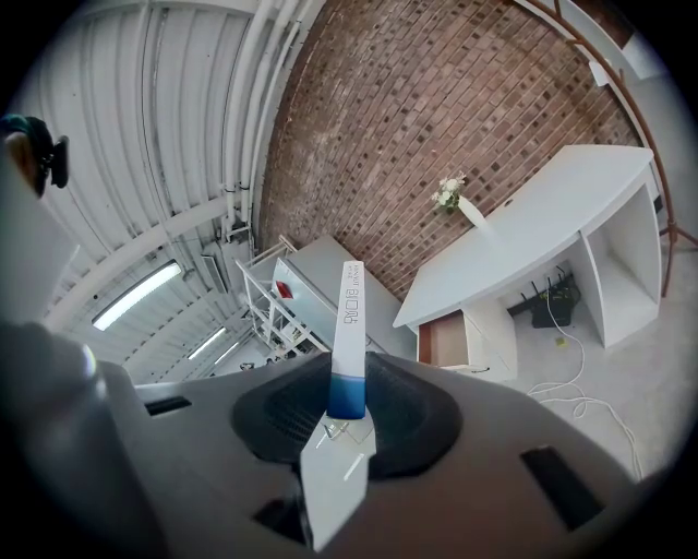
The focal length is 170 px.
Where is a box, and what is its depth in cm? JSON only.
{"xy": [344, 340], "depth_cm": 11.5}
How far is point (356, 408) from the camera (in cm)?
9.2
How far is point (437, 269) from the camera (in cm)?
90.2
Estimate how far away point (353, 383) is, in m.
0.10
